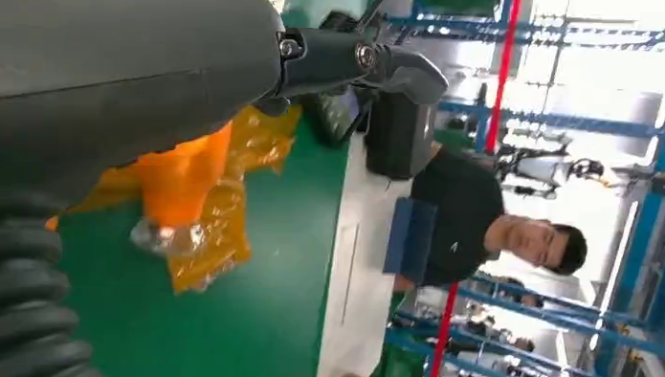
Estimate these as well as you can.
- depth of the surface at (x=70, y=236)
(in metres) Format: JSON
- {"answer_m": 0.317}
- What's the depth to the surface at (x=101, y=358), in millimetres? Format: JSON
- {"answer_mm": 359}
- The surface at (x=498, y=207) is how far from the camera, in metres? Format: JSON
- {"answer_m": 1.420}
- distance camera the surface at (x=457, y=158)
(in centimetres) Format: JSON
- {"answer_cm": 146.0}
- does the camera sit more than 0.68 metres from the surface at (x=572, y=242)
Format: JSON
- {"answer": true}
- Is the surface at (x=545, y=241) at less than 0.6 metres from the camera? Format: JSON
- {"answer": false}
